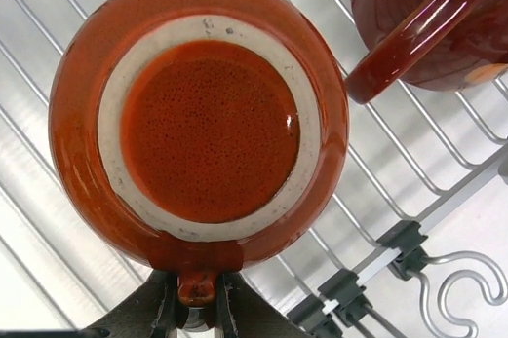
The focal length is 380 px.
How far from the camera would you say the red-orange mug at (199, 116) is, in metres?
0.084 metres
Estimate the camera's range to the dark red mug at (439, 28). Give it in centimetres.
16.1 centimetres
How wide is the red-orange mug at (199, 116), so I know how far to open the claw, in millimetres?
73 millimetres
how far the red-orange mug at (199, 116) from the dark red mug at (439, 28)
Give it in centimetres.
13.9 centimetres
